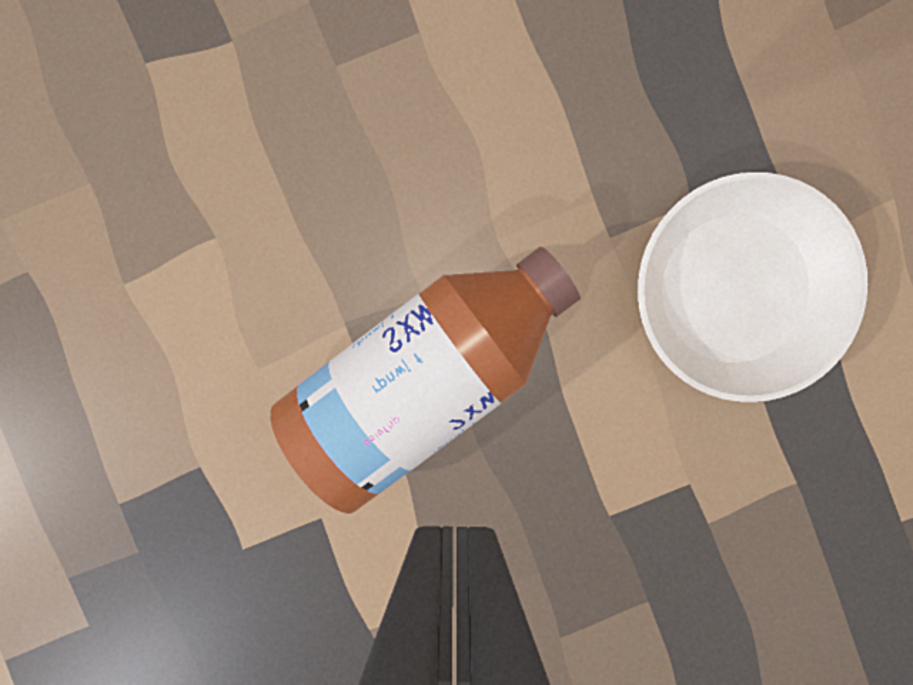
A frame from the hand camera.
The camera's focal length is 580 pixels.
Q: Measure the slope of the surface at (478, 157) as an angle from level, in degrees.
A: 0
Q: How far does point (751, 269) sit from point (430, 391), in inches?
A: 6.8
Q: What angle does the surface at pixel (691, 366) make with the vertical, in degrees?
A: 40
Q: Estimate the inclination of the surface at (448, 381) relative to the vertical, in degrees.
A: 78
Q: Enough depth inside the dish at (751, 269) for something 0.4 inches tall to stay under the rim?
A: Yep
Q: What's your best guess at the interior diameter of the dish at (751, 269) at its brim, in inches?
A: 4.0
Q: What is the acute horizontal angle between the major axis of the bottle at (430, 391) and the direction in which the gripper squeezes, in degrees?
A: 38
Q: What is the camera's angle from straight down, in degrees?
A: 4
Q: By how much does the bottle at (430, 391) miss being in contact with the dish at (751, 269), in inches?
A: 1.2
